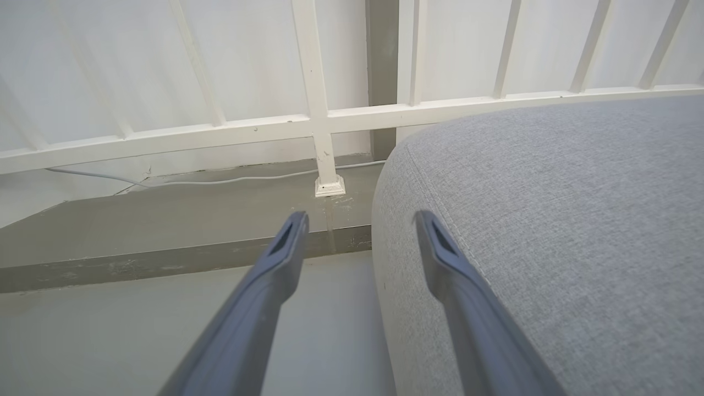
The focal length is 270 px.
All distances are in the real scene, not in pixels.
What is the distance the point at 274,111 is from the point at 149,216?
0.416 metres

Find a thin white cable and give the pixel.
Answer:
[219,182]

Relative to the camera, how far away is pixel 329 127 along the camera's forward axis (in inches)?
22.18

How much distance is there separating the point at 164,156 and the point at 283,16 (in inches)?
21.20

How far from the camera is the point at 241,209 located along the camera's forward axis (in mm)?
621

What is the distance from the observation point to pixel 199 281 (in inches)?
21.62

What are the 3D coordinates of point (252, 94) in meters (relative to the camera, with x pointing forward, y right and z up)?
(0.745, -0.274, 0.286)

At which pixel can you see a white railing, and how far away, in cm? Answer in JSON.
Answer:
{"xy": [330, 118], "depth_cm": 55.4}

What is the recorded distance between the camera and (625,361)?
0.313ft

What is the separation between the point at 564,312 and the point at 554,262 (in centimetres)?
2.6

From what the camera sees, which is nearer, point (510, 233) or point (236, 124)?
point (510, 233)

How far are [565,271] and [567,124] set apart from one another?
162 millimetres

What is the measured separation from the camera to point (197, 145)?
21.59 inches

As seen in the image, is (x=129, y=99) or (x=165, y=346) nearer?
(x=165, y=346)

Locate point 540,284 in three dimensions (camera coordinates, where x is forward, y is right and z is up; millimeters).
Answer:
(129, 92, -42)

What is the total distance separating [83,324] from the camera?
482 mm

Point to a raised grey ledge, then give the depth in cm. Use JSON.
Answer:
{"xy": [165, 219], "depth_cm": 61.0}

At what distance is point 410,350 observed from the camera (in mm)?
184

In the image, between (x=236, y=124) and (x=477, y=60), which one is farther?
(x=477, y=60)

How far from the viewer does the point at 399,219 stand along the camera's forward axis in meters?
0.242
